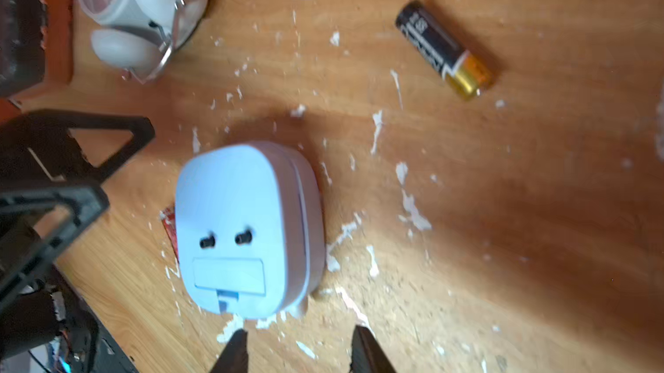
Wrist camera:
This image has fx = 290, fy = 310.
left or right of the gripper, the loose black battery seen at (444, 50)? Easy: right.
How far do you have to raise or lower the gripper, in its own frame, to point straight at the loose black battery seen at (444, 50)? It's 77mm up.
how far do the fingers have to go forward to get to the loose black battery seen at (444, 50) Something like 72mm.
